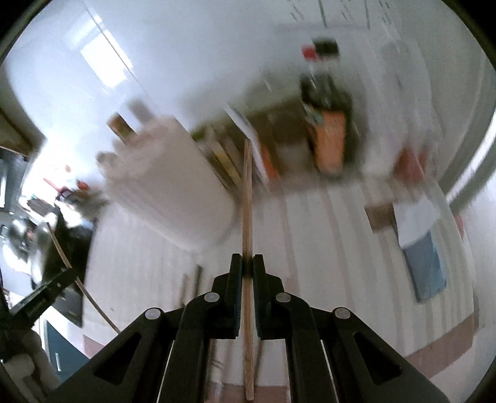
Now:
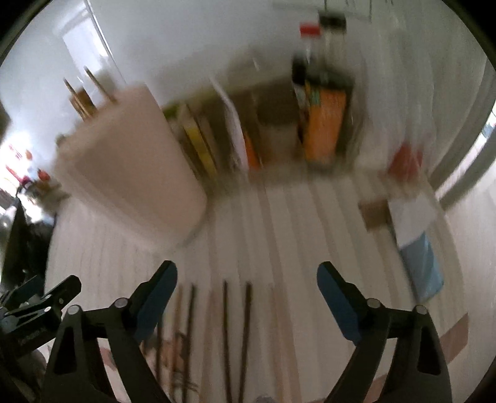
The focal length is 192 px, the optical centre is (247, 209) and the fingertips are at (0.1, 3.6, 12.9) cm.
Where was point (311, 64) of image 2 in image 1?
[314, 85]
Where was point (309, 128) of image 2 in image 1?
[317, 143]
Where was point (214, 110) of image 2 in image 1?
[236, 130]
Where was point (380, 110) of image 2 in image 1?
[383, 117]
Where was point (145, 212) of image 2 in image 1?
[184, 219]
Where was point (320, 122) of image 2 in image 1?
[325, 139]
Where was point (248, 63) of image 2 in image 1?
[261, 85]
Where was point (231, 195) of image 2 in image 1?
[255, 203]
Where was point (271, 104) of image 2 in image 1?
[284, 122]
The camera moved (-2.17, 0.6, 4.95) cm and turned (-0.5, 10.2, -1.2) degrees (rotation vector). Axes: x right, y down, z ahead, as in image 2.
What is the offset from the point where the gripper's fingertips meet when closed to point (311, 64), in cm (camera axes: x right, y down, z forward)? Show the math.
Same point in image 1: (314, 85)
Lens distortion: noticeable, but triangulation still works here
With the camera's turn undone = (314, 85) rotated by (0.5, -10.2, 1.2) degrees = (280, 89)
Shift in x = 280 − 311 = -31 px
Pixels from centre = 280 − 247 = 33 px
Depth = (focal length × move right − pixels from centre × move ahead) ÷ shift = (192 × (-2.17) − 33 × 4.95) ÷ (-31) = (-416.64 − 163.35) ÷ (-31) = -579.99 ÷ (-31) = 18.7 cm
Right of the camera ≈ 8.4 cm
Down from the camera ≈ -19.1 cm
From the fingertips = (right, down, depth) − fingertips = (8.4, -19.1, 18.7) − (0.1, 3.6, 12.9) = (8.3, -22.7, 5.8) cm
If I closed now, would that point be between the fingertips? no
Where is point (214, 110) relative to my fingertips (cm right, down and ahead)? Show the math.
Same point in image 1: (236, 130)
Lens distortion: too large to triangulate
Depth ≈ 22.3 cm
Right of the camera ≈ -4.2 cm
Down from the camera ≈ -12.9 cm
From the fingertips = (right, down, depth) − fingertips = (-4.2, -12.9, 22.3) − (0.1, 3.6, 12.9) = (-4.3, -16.5, 9.4) cm
If I closed now, would that point be between the fingertips? no
